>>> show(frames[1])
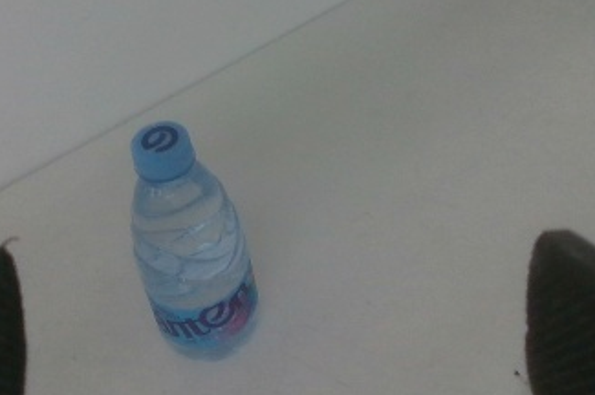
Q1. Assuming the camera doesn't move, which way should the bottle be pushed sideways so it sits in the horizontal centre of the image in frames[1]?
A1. Right.

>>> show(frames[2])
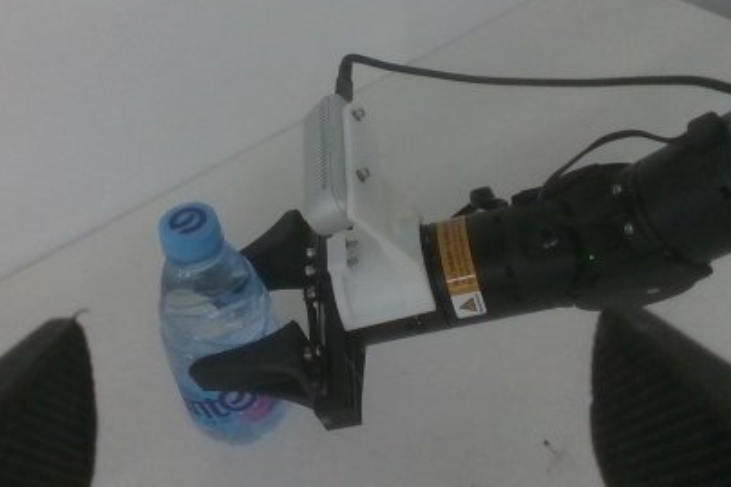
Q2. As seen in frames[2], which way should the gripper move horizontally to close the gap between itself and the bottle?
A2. Left.

